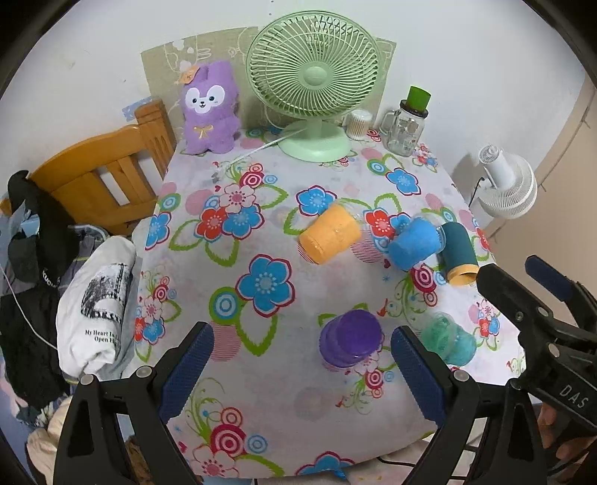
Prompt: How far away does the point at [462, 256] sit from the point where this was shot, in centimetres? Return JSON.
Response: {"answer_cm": 31.8}

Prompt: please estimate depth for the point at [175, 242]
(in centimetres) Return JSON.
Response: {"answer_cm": 35.8}

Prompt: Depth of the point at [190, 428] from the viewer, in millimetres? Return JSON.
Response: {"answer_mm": 224}

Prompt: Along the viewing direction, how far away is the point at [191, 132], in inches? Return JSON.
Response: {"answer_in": 16.3}

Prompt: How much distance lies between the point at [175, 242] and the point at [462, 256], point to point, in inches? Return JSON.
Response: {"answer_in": 19.4}

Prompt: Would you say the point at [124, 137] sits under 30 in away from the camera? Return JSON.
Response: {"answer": true}

